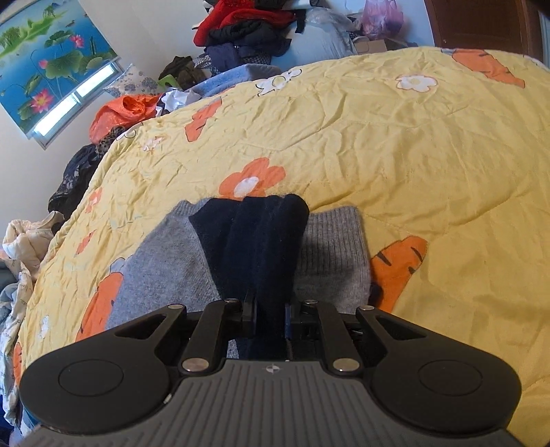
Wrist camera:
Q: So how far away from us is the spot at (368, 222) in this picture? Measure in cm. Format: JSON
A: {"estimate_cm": 19.2}
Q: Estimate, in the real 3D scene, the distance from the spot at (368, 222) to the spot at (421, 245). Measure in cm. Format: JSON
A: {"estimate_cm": 4.8}
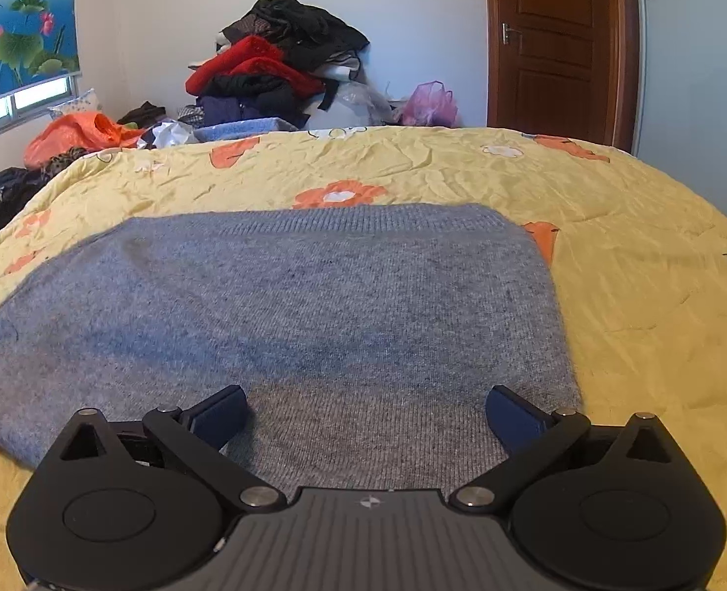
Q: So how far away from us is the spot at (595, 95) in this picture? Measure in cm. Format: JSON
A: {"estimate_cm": 177.0}
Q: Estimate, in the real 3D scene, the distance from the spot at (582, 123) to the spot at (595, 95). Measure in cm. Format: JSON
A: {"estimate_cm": 22.3}
